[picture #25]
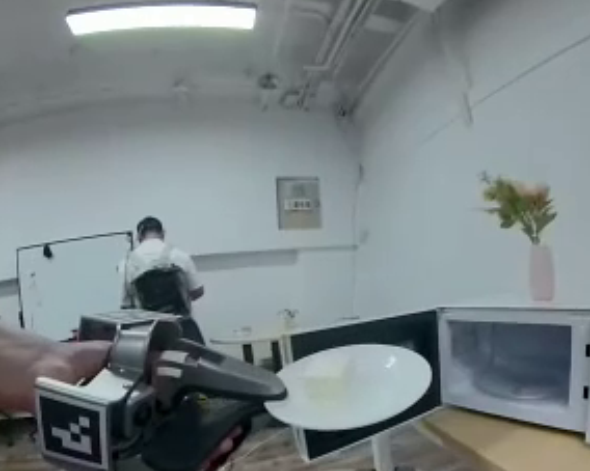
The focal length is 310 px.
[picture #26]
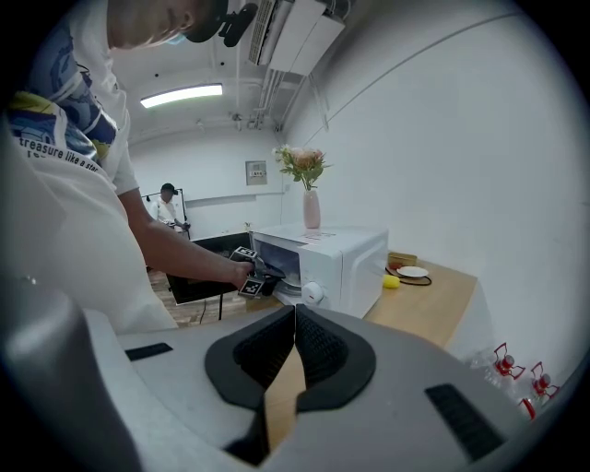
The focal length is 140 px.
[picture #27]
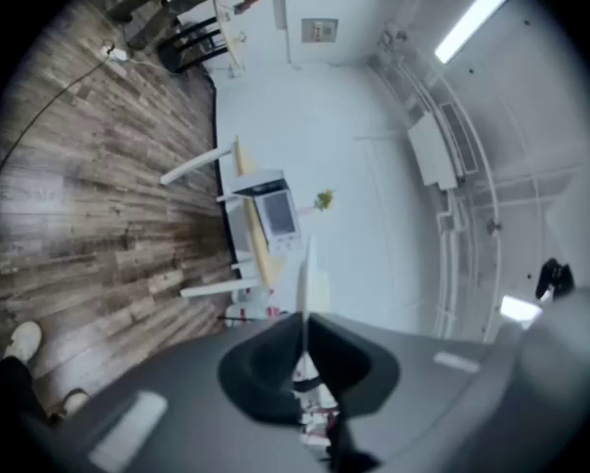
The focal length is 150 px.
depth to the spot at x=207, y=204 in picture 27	1.6 m
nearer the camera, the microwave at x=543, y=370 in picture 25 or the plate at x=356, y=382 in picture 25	the plate
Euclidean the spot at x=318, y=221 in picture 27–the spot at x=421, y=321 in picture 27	2.6 m
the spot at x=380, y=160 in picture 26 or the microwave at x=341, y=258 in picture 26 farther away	the spot at x=380, y=160 in picture 26
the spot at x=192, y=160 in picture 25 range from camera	3.3 m
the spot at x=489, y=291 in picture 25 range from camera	1.6 m
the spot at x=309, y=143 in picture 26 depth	1.9 m
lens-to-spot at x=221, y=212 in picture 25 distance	3.2 m
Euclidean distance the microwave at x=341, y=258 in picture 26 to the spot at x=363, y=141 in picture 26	1.3 m
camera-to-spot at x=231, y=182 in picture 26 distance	2.8 m
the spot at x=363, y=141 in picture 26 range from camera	1.0 m
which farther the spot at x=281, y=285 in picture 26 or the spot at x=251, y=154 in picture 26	the spot at x=251, y=154 in picture 26
